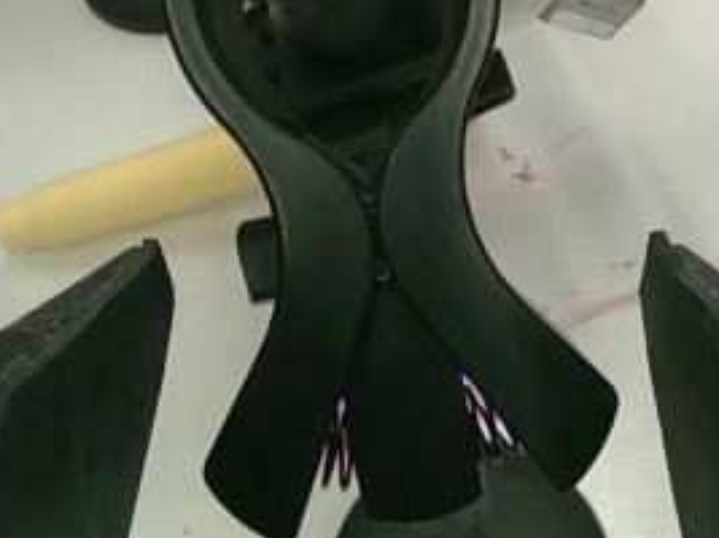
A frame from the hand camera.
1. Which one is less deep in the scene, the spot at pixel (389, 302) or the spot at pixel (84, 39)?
spot at pixel (389, 302)
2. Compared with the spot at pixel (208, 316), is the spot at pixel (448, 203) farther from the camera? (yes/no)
no
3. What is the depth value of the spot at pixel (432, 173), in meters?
0.132
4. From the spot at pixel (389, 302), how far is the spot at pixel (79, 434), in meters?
0.040
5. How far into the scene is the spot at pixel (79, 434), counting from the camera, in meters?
0.118
